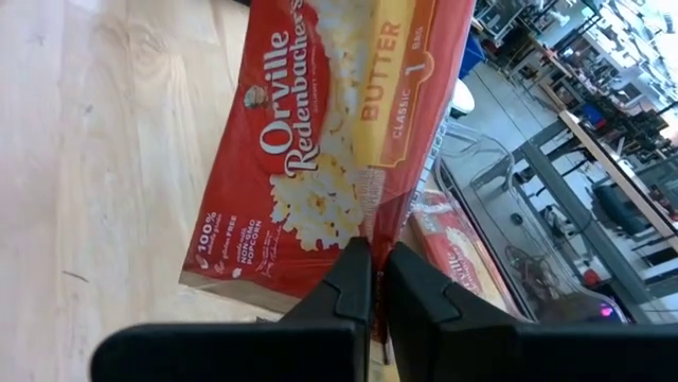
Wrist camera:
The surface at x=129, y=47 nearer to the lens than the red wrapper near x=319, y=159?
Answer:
No
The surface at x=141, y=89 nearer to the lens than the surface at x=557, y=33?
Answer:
Yes
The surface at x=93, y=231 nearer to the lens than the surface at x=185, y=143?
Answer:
Yes
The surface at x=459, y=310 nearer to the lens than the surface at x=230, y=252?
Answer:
Yes
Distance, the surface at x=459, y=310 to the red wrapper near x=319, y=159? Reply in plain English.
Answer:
That's roughly 0.076 m.
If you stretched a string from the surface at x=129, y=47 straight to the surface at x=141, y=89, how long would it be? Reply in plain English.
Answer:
Just about 0.052 m.
